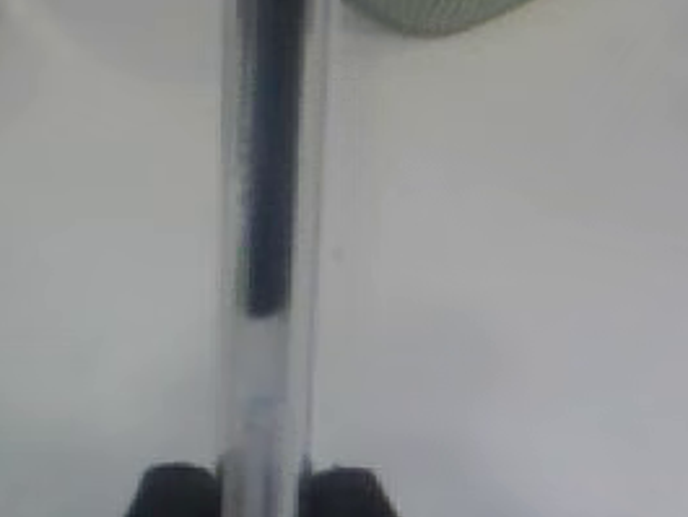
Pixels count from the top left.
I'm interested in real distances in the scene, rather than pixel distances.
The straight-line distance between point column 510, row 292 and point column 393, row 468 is nine centimetres.
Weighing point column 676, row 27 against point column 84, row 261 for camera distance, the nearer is point column 84, row 261.
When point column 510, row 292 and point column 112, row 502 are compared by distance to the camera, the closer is point column 112, row 502.
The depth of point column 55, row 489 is thirty-eight centimetres.
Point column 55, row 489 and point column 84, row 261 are nine centimetres apart.
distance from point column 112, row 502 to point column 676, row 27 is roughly thirty-three centimetres
